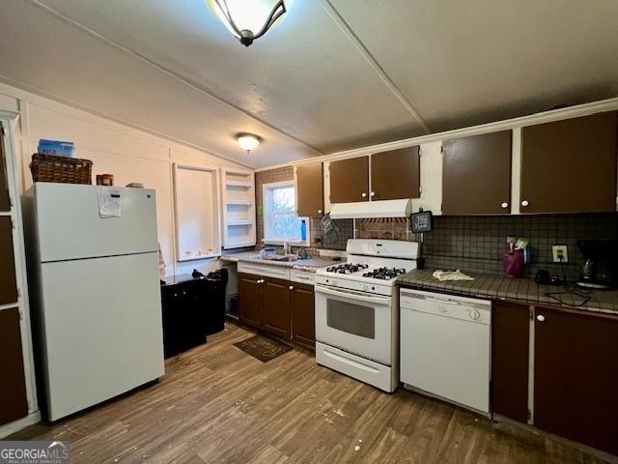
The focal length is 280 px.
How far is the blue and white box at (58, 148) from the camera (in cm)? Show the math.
Opposite edges: (37, 146), (75, 150)
Actual size ≈ 28.3 cm
Size in the image = √((75 − 37)² + (150 − 146)²) = 38 px
Depth = focal length × actual size / size in the image = 280 × 28.3 / 38 = 208.5 cm
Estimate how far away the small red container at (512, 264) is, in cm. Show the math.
Opposite edges: (513, 250), (513, 278)
Actual size ≈ 21.9 cm
Size in the image = 278 − 250 = 28 px
Depth = focal length × actual size / size in the image = 280 × 21.9 / 28 = 219.0 cm
